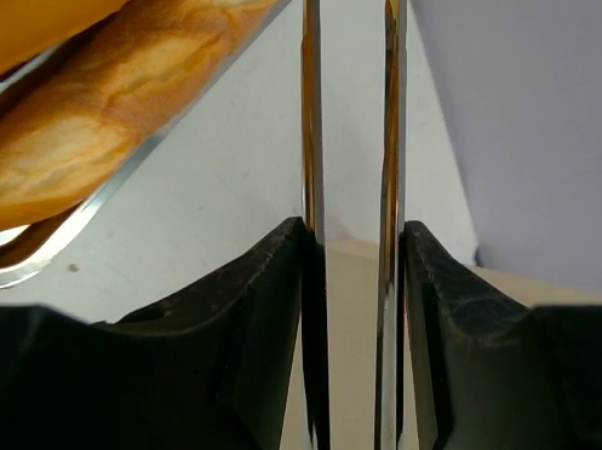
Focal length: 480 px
Prompt: is the silver metal tray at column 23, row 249 on the gripper's right side
Response: No

Prompt: How far does the TCP still need to travel forward to reach the level of the silver metal tray? Use inches.
Response: 2.1 inches

